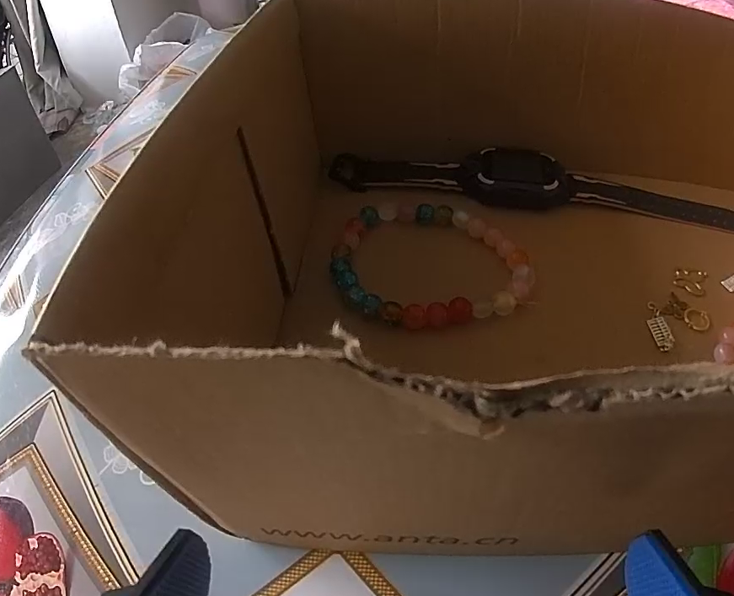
How far does the point at (204, 64) lie from the point of view of this shot, in cm? Answer in a sentence.
It's 46.9 centimeters away.
Where along the depth axis is the point at (211, 18), counting from the camera, in cm? Tell me briefly.
About 179.8 centimeters.
Camera-to-point at (147, 334) range, in cm? Tell me briefly.
Looks like 11.9 centimeters.
In three-dimensional space, how far apart are the point at (259, 314) and the point at (509, 418), in cm? Tell me briefly.
Around 14.0 centimeters.
